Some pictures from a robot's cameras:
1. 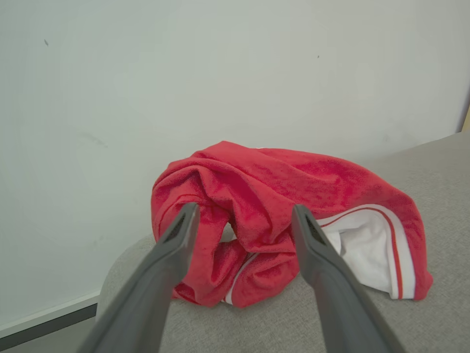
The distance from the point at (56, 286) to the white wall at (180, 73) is 21.6 inches.
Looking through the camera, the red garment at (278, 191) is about 6.6 inches away.
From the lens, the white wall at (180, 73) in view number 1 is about 19.4 inches away.
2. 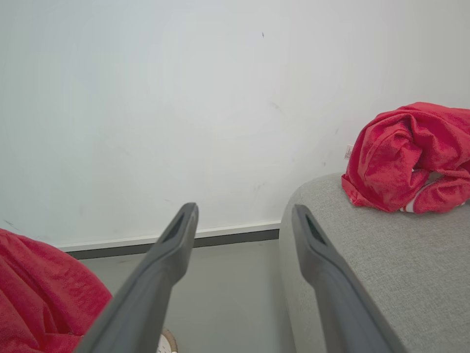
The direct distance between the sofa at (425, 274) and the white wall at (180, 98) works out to 23.6 inches.
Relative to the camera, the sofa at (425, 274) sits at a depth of 8.3 inches.
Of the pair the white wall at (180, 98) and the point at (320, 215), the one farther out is the white wall at (180, 98).
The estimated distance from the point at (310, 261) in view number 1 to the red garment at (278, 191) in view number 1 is 3.6 inches.
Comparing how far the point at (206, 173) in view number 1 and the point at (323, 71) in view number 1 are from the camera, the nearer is the point at (206, 173) in view number 1.
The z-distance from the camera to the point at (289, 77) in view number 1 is 23.1 inches.
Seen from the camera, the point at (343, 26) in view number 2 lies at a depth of 21.5 inches.
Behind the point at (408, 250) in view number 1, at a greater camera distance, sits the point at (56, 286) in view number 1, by 14.2 inches.
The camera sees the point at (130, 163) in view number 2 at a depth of 27.5 inches.
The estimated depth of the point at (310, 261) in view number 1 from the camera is 3.1 inches.
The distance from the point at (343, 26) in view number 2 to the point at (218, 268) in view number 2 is 28.4 inches.
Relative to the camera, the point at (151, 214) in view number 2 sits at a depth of 30.4 inches.
